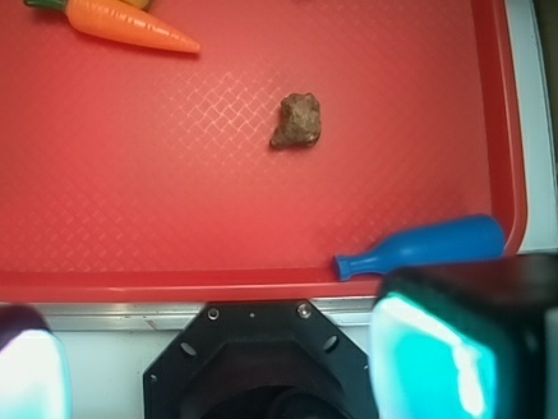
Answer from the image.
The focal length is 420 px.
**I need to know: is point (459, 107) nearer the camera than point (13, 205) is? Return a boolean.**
false

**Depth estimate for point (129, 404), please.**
Depth: 28.2 centimeters.

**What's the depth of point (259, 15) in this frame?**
The camera is 28.1 centimeters from point (259, 15).

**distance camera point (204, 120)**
I'd estimate 27.6 centimeters.

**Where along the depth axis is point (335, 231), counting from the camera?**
29.1 centimeters, roughly.

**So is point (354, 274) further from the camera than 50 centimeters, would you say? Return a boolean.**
false

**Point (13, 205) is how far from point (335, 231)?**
Around 21.6 centimeters, point to point.

